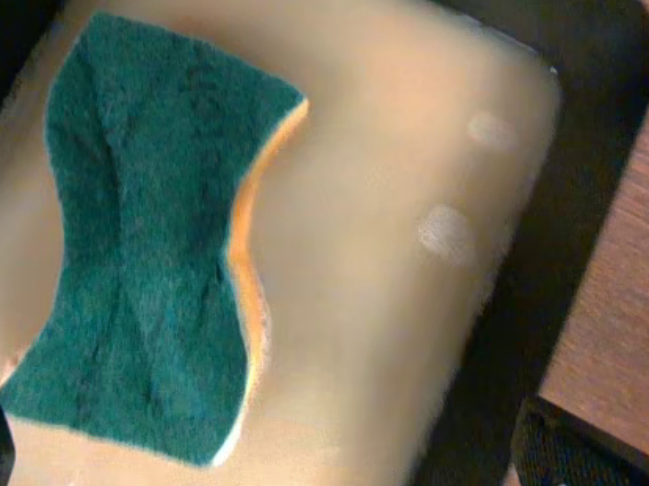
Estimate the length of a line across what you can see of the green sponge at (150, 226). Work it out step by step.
True span ≈ 11.3 cm
Opposite edges: (110, 438), (187, 37)
Apparent span = √((187 - 110)² + (438 - 37)²) = 408 px
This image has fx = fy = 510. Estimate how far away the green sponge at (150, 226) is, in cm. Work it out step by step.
Distance = focal length × true span / apparent span = 510 × 11.3 / 408 = 14.1 cm
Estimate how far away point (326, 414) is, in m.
0.171
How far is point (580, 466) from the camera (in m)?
0.076
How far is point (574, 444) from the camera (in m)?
0.078
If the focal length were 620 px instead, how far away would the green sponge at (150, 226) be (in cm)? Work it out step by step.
Distance = focal length × true span / apparent span = 620 × 11.3 / 408 = 17.2 cm
